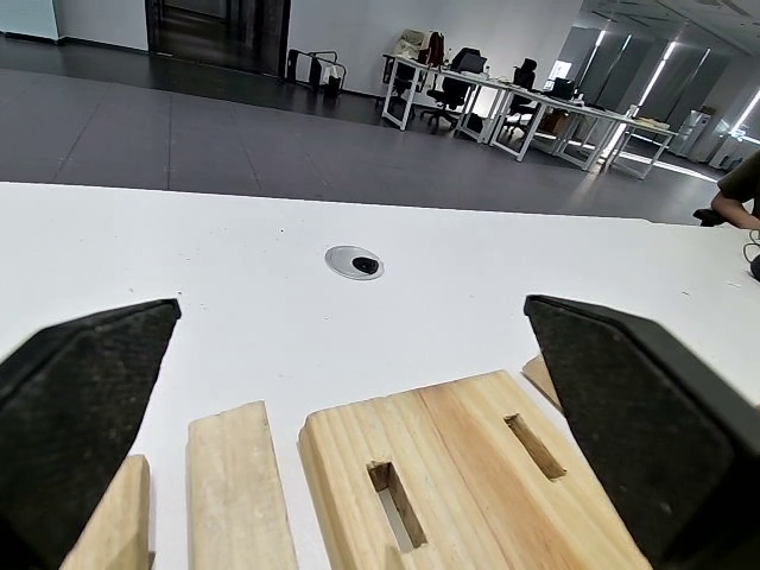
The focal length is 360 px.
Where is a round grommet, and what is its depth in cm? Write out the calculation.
Pixel: (352, 261)
Edges: (327, 263), (381, 263)
Size in the image = 381 - 327 = 54 px
Real size ≈ 5.8 cm
Distance = focal length * real size / size in the image = 360 * 5.8 / 54 = 38.7 cm
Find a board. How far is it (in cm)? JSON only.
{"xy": [239, 515], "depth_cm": 14.1}
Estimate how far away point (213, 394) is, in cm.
20.8
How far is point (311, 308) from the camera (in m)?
0.292
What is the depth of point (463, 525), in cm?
15.4
